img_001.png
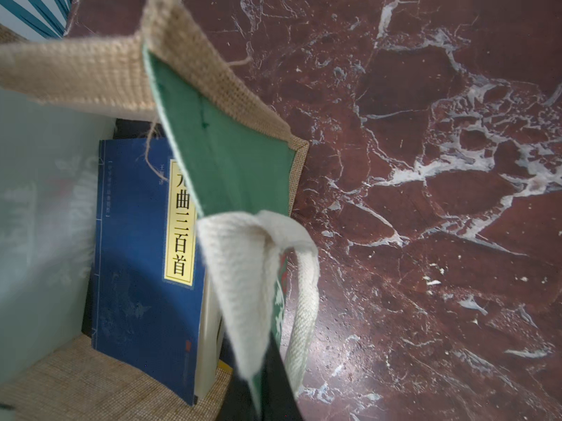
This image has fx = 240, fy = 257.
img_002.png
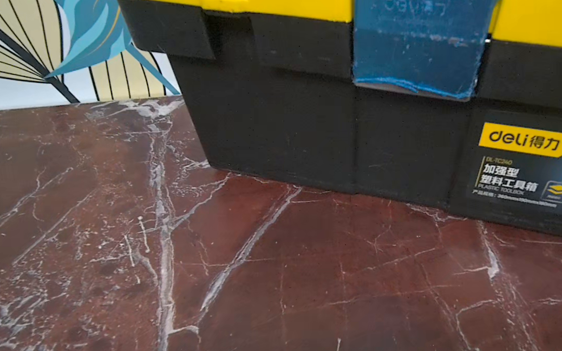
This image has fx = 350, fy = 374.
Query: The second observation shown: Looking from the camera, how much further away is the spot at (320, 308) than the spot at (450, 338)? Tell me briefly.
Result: 2.9 centimeters, approximately.
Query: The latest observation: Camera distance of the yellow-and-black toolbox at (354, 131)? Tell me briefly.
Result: 22.9 centimeters from the camera.
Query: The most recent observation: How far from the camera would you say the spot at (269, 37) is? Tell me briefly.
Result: It's about 20.3 centimeters away.
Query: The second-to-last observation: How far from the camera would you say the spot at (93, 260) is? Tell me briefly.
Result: It's about 21.6 centimeters away.
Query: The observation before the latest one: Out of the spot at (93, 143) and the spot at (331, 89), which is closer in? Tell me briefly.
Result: Looks like the spot at (93, 143).
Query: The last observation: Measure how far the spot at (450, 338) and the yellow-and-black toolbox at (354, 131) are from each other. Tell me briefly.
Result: Just about 13.4 centimeters.
